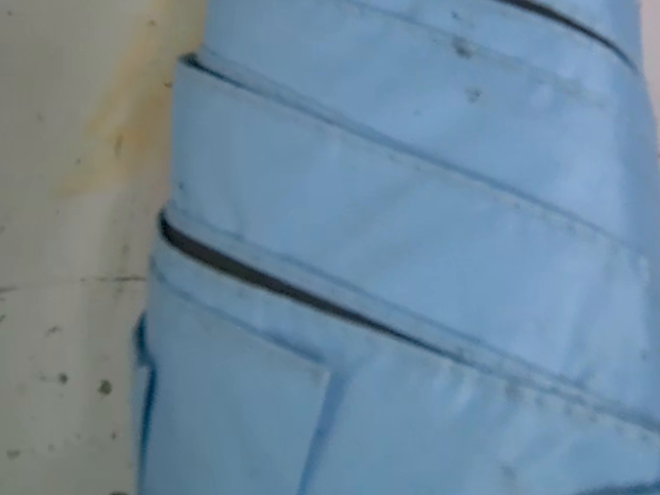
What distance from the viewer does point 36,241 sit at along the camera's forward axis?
127mm

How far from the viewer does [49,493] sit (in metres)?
0.12

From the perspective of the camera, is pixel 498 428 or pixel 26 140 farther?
pixel 26 140

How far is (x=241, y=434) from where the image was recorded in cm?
7.9

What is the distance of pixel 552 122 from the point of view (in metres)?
0.08

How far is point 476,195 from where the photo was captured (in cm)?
7.7

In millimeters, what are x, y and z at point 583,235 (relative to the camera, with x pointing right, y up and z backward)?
(29, 1, -75)

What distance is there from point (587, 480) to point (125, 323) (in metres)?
0.08

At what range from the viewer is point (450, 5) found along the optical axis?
0.270 ft

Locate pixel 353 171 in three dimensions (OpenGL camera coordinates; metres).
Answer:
(0.003, 0.009, -0.081)

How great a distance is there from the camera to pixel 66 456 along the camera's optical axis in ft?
0.41

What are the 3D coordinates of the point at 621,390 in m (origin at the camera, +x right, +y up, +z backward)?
(0.032, -0.015, -0.073)

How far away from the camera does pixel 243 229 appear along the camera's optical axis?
84 mm

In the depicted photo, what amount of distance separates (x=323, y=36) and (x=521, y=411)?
4.8cm

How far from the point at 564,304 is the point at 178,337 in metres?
0.04

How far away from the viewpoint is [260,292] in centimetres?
8.1

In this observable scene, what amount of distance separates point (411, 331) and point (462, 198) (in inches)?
0.59

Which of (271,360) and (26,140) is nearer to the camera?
(271,360)

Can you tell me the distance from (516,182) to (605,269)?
0.01 m
